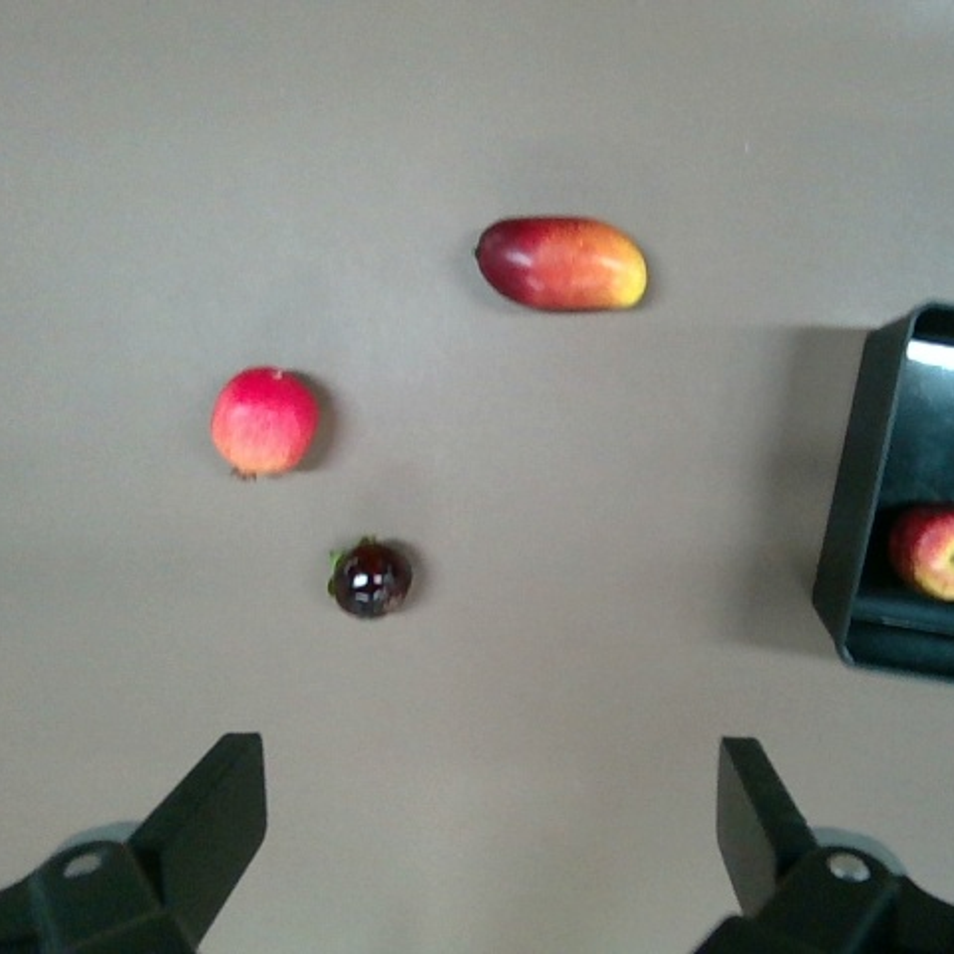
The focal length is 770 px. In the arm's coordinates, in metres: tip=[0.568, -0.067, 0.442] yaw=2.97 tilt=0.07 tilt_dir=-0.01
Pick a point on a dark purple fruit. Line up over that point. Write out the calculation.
Dark purple fruit: at (370, 577)
Spot straight below the gripper: (567, 507)
Error right in the image ≈ -0.147 m
Error up in the image ≈ -0.045 m
Image right, in the arm's axes = (cos(yaw), sin(yaw)) = (cos(2.97), sin(2.97)) = (-0.985, 0.171)
Image up, in the arm's axes = (-sin(yaw), cos(yaw)) = (-0.171, -0.985)
Move = error right * image right + error up * image up = -0.147 * (-0.985, 0.171) + (-0.045) * (-0.171, -0.985) = (0.152, 0.019) m
Target = tip + move = (0.568, -0.067) + (0.152, 0.019) = (0.720, -0.048) m
Length of the move = sqrt(0.152^2 + 0.019^2) = 0.153 m
Lined up before the move (within 0.02 m)? 0.153 >= 0.02, so no
